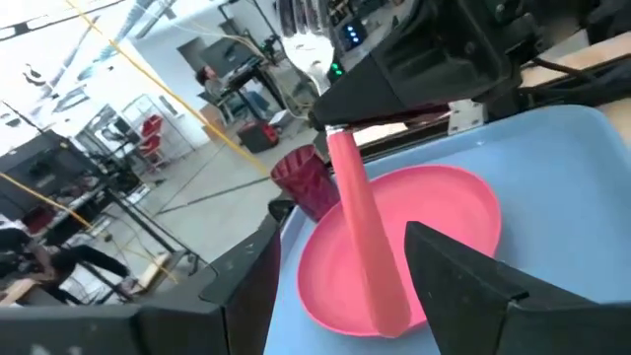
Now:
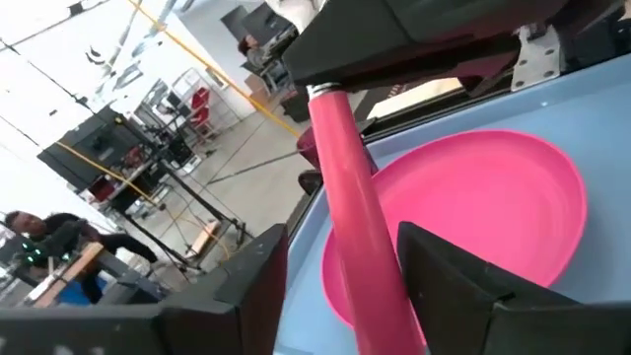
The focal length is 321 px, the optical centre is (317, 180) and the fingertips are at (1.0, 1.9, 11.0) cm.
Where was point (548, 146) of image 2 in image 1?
[474, 178]
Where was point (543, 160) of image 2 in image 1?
[471, 189]
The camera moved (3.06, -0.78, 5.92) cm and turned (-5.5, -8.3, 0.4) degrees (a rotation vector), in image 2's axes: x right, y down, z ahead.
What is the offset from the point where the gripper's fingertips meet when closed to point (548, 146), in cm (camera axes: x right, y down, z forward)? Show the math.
Same point in image 1: (474, 178)
Lens distortion: small, but the point shifts too little to triangulate reliably
Estimated depth ~ 27.1 cm
Right of the camera ~ 19.8 cm
Down from the camera ~ -2.9 cm
From the fingertips = (right, down, depth) - fingertips = (19.8, -2.9, 27.1) - (1.0, 1.9, 11.0) = (18.8, -4.8, 16.1) cm
Between the fingers? no
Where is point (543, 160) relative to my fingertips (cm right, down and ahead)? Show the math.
Same point in image 1: (471, 189)
Lens distortion: small, but the point shifts too little to triangulate reliably
Estimated depth ~ 27.5 cm
Right of the camera ~ 19.6 cm
Down from the camera ~ -1.7 cm
From the fingertips = (right, down, depth) - fingertips = (19.6, -1.7, 27.5) - (1.0, 1.9, 11.0) = (18.6, -3.6, 16.5) cm
Between the fingers? no
